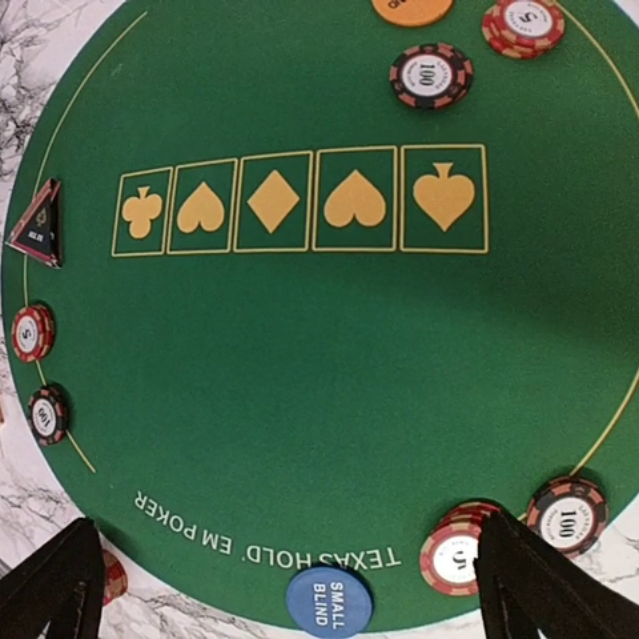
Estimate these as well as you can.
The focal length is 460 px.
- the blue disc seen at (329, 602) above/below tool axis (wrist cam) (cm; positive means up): -14
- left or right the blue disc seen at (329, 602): right
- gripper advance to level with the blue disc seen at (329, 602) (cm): 6
